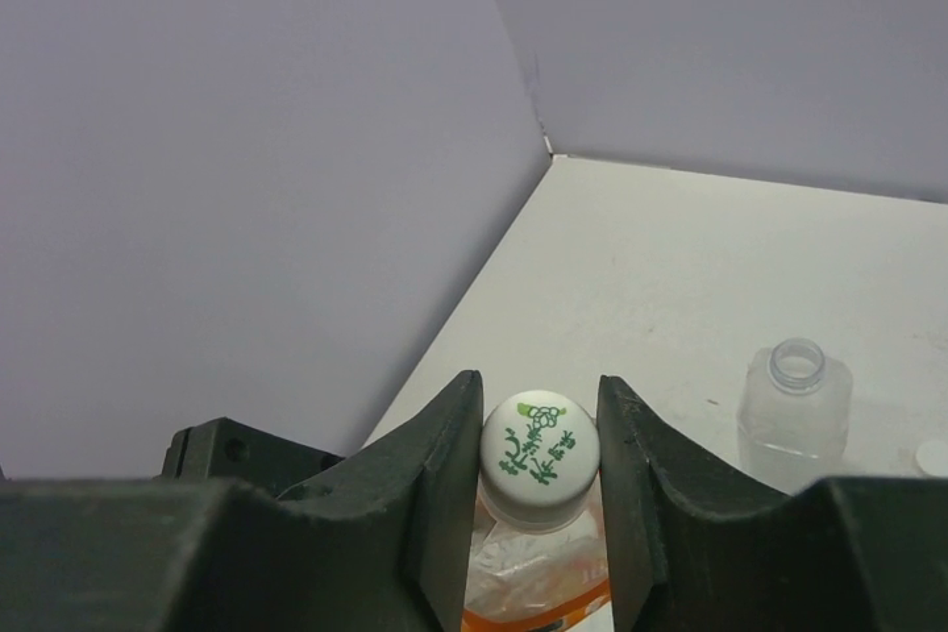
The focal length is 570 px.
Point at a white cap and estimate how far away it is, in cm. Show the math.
Pixel: (540, 447)
Edges: (539, 391), (539, 531)
Span in pixels = 531 - 391 = 140 px
Real span ≈ 3.2 cm
Depth = focal length · real span / span in pixels = 570 · 3.2 / 140 = 13.0 cm
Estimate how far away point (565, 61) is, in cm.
80.8
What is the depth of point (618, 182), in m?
0.895
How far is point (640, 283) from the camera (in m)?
0.767
